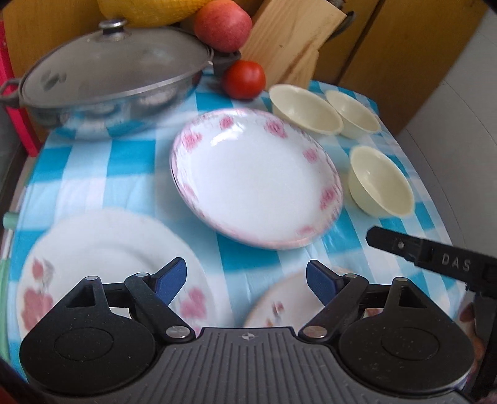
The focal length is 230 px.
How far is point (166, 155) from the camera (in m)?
0.25
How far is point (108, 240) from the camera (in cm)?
17.0
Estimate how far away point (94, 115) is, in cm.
17.1
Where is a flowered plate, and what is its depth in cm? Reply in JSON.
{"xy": [255, 180], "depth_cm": 25.1}
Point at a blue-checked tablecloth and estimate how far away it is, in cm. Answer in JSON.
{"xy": [130, 155], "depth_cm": 23.4}
